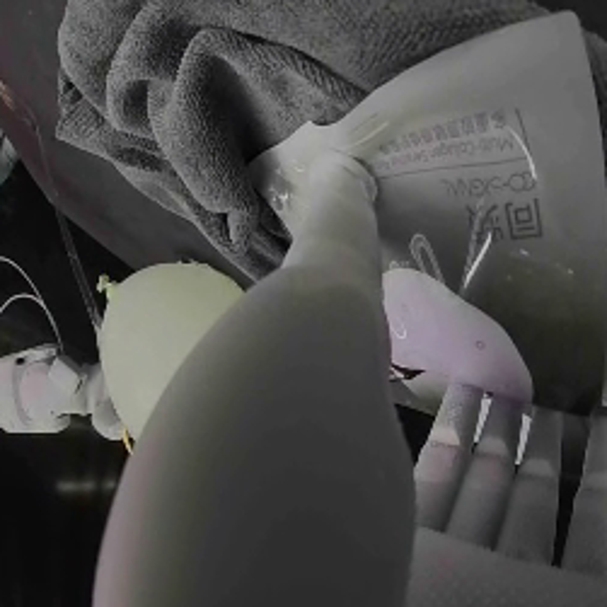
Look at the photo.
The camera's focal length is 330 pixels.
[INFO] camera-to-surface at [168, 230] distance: 341 millimeters
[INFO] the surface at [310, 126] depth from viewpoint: 113 millimeters
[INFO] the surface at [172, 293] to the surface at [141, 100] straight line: 200 millimeters
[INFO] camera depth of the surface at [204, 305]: 305 millimeters
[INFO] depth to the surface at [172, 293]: 303 millimeters
